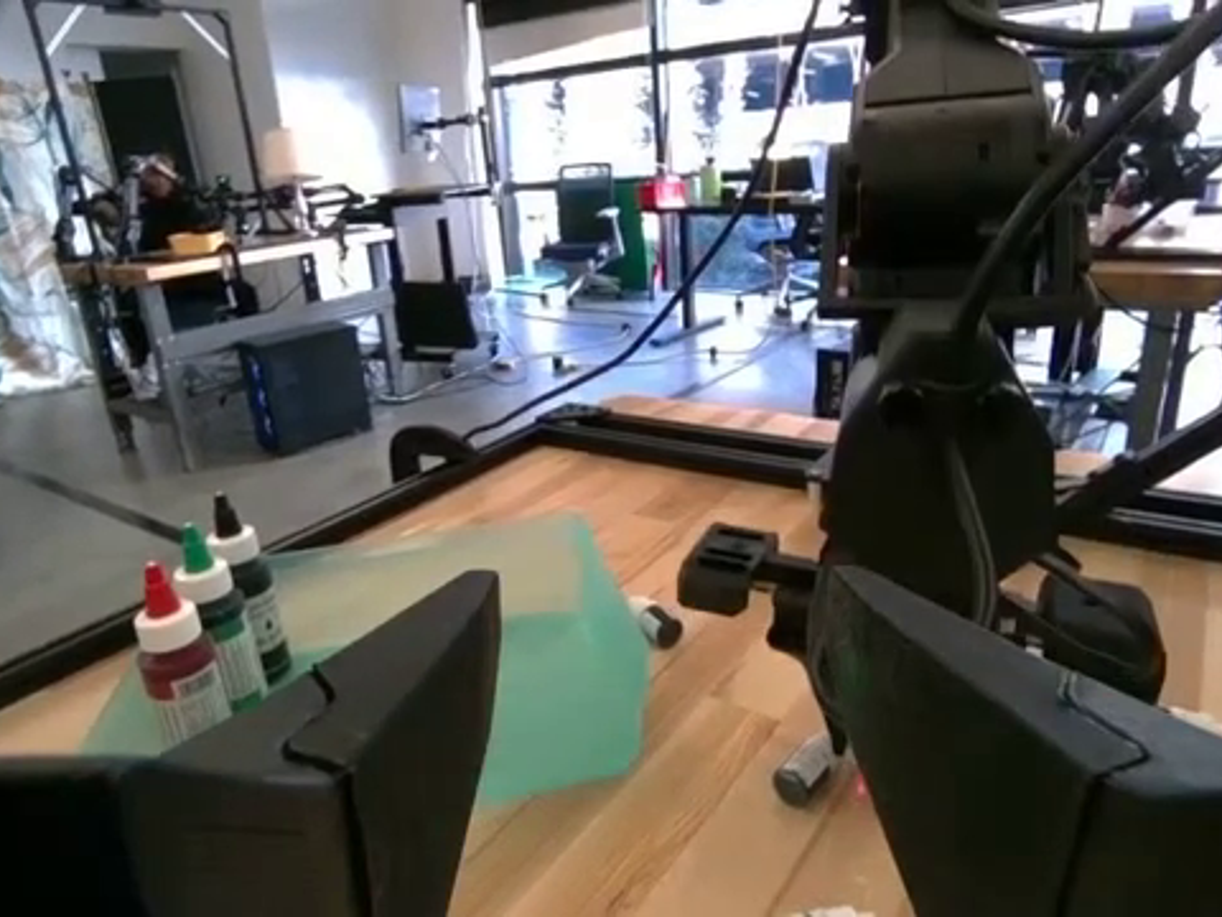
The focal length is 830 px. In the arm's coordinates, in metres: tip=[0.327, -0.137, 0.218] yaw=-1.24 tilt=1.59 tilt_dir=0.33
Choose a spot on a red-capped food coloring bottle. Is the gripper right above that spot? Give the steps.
Red-capped food coloring bottle: pixel (184, 683)
Where the gripper would land: below the image
Gap right in the image ≈ -0.208 m
Gap up in the image ≈ 0.237 m
Image right, in the arm's axes = (cos(yaw), sin(yaw)) = (cos(-1.24), sin(-1.24)) = (0.325, -0.946)
Image up, in the arm's axes = (-sin(yaw), cos(yaw)) = (0.946, 0.325)
Move = gap right * image right + gap up * image up = -0.208 * (0.325, -0.946) + 0.237 * (0.946, 0.325) = (0.157, 0.274) m
Goal = tip + move = (0.327, -0.137) + (0.157, 0.274) = (0.484, 0.137) m
Length of the move = sqrt(0.157^2 + 0.274^2) = 0.316 m
Lined up (within 0.02 m)? 0.316 >= 0.02, so no
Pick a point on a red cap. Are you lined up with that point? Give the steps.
Red cap: pixel (161, 594)
Where the gripper would land: below the image
Gap right in the image ≈ -0.216 m
Gap up in the image ≈ 0.248 m
Image right, in the arm's axes = (cos(yaw), sin(yaw)) = (cos(-1.24), sin(-1.24)) = (0.325, -0.946)
Image up, in the arm's axes = (-sin(yaw), cos(yaw)) = (0.946, 0.325)
Move = gap right * image right + gap up * image up = -0.216 * (0.325, -0.946) + 0.248 * (0.946, 0.325) = (0.164, 0.285) m
Goal = tip + move = (0.327, -0.137) + (0.164, 0.285) = (0.491, 0.148) m
Length of the move = sqrt(0.164^2 + 0.285^2) = 0.329 m
Lined up (within 0.02 m)? 0.329 >= 0.02, so no
